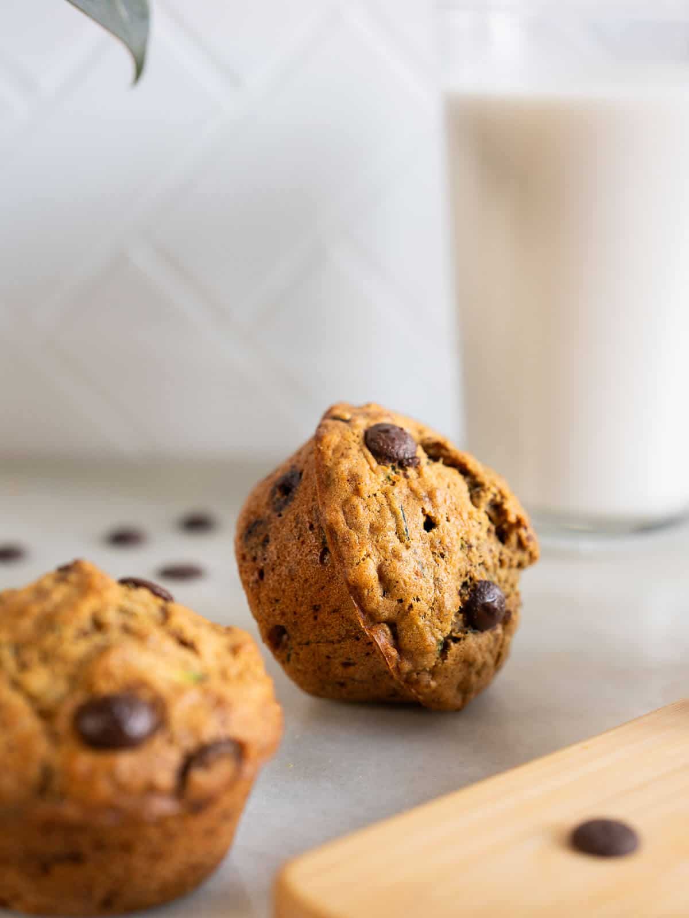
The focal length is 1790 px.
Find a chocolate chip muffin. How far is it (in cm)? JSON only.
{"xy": [384, 561], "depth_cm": 38.2}
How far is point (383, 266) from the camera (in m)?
0.57
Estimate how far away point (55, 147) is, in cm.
55.0
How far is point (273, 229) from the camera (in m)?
0.56
